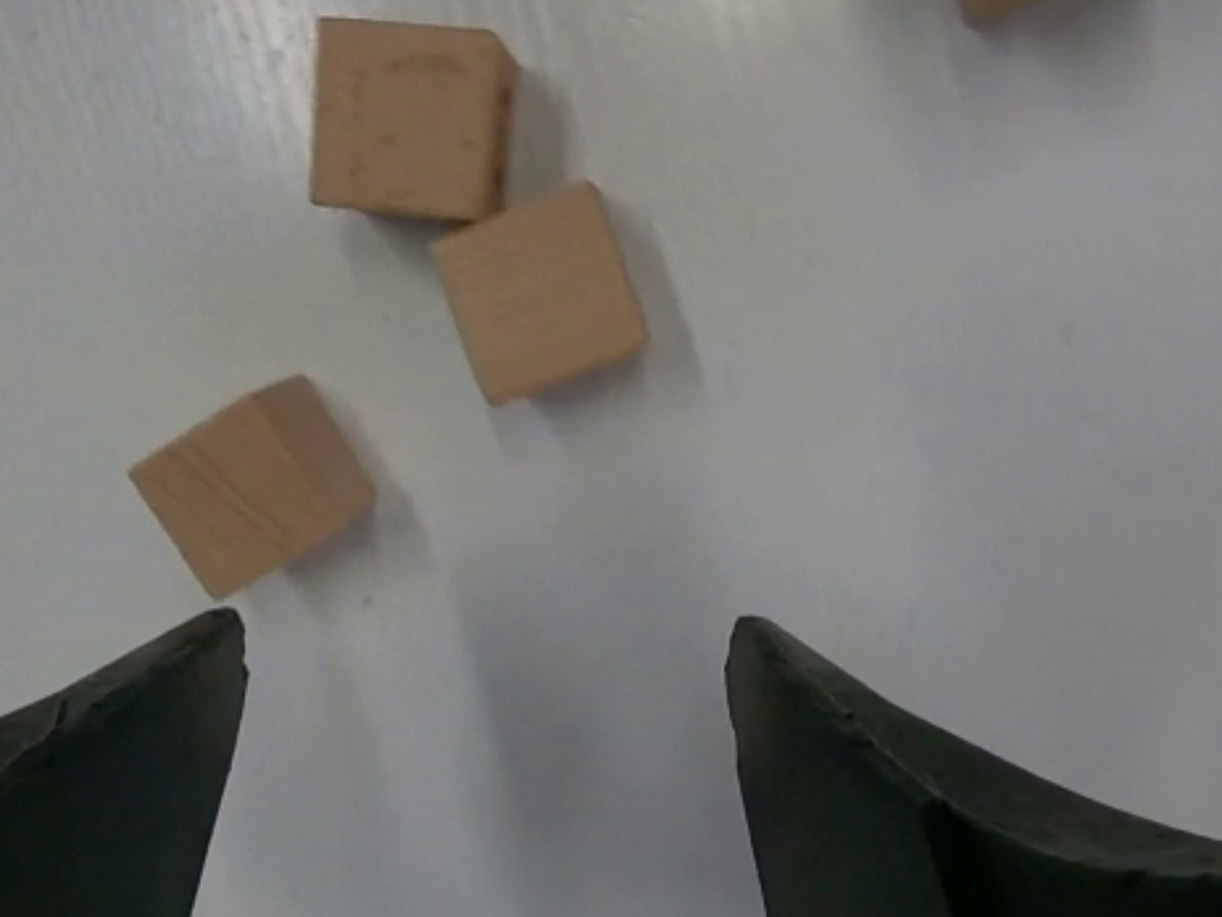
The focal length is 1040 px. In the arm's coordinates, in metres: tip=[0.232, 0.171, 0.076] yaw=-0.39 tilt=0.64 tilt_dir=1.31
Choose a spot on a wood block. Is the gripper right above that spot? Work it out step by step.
Wood block: at (248, 488)
Where the gripper would land: (528, 520)
Offset right in the image ≈ -0.047 m
Offset up in the image ≈ 0.013 m
Image right, in the arm's axes = (cos(yaw), sin(yaw)) = (cos(-0.39), sin(-0.39)) = (0.925, -0.380)
Image up, in the arm's axes = (-sin(yaw), cos(yaw)) = (0.380, 0.925)
Move = offset right · image right + offset up · image up = -0.047 · (0.925, -0.380) + 0.013 · (0.380, 0.925) = (-0.039, 0.030) m
Goal = tip + move = (0.232, 0.171) + (-0.039, 0.030) = (0.193, 0.201) m
Length of the move = √((-0.039)² + 0.030²) = 0.049 m
Lined up (within 0.02 m)? 0.049 ≥ 0.02, so no
